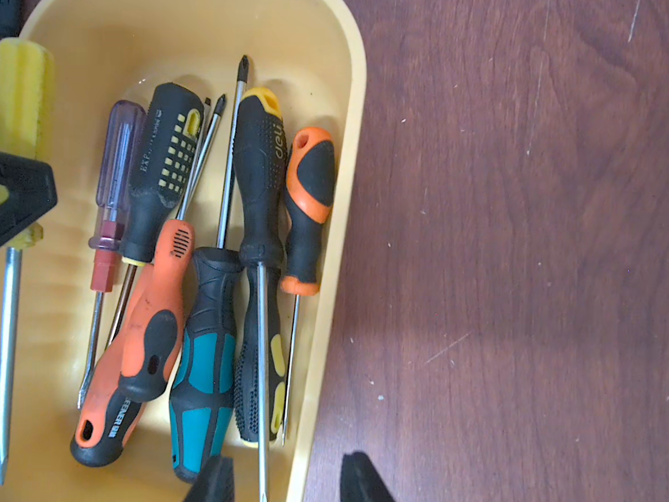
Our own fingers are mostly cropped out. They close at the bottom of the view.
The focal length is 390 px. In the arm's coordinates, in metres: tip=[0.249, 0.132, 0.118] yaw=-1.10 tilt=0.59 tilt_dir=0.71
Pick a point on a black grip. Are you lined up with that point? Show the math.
Black grip: at (160, 166)
Spot straight below the gripper: (313, 422)
Gap right in the image: about -0.084 m
Gap up in the image: about 0.107 m
Image right, in the arm's axes = (cos(yaw), sin(yaw)) = (cos(-1.10), sin(-1.10)) = (0.454, -0.891)
Image up, in the arm's axes = (-sin(yaw), cos(yaw)) = (0.891, 0.454)
Move = gap right * image right + gap up * image up = -0.084 * (0.454, -0.891) + 0.107 * (0.891, 0.454) = (0.057, 0.123) m
New position = tip + move = (0.249, 0.132) + (0.057, 0.123) = (0.306, 0.255) m
Length of the move = sqrt(0.057^2 + 0.123^2) = 0.136 m
Lined up (within 0.02 m)? 0.136 >= 0.02, so no
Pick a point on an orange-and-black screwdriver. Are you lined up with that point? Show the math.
Orange-and-black screwdriver: at (310, 178)
Spot straight below the gripper: (313, 422)
Gap right in the image: about -0.005 m
Gap up in the image: about 0.096 m
Image right, in the arm's axes = (cos(yaw), sin(yaw)) = (cos(-1.10), sin(-1.10)) = (0.454, -0.891)
Image up, in the arm's axes = (-sin(yaw), cos(yaw)) = (0.891, 0.454)
Move = gap right * image right + gap up * image up = -0.005 * (0.454, -0.891) + 0.096 * (0.891, 0.454) = (0.083, 0.048) m
New position = tip + move = (0.249, 0.132) + (0.083, 0.048) = (0.332, 0.180) m
Length of the move = sqrt(0.083^2 + 0.048^2) = 0.096 m
Lined up (within 0.02 m)? 0.096 >= 0.02, so no
